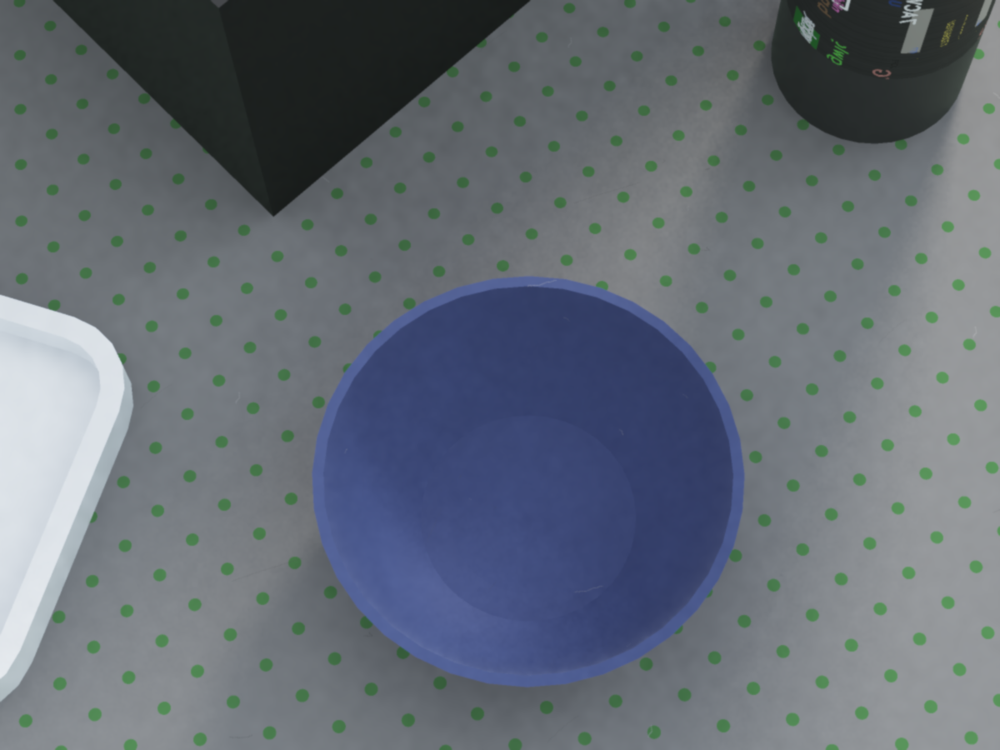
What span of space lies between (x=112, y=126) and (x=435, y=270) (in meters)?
0.111

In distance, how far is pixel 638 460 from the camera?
600mm

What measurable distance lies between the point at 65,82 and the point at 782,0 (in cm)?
22.1

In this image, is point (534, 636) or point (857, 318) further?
point (857, 318)

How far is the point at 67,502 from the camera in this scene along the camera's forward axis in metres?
0.592

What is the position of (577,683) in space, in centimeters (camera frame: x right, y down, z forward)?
(2.1, 8.5, 58.6)

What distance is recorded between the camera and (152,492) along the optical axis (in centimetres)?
60.8

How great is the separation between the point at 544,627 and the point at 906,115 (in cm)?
18.7

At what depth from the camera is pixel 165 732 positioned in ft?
1.911

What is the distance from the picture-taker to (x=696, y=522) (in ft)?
1.901

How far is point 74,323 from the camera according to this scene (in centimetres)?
61.1

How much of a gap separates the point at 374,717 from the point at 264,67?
0.587 ft

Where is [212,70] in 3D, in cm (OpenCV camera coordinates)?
(-7.8, -8.2, 57.4)

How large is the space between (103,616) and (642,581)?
0.151 m

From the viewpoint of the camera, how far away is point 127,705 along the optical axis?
58.5 centimetres

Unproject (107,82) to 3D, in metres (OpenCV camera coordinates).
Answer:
(-0.121, -0.090, 0.656)

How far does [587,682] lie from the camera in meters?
0.586

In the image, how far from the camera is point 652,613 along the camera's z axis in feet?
1.869

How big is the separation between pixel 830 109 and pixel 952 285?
6.3 centimetres
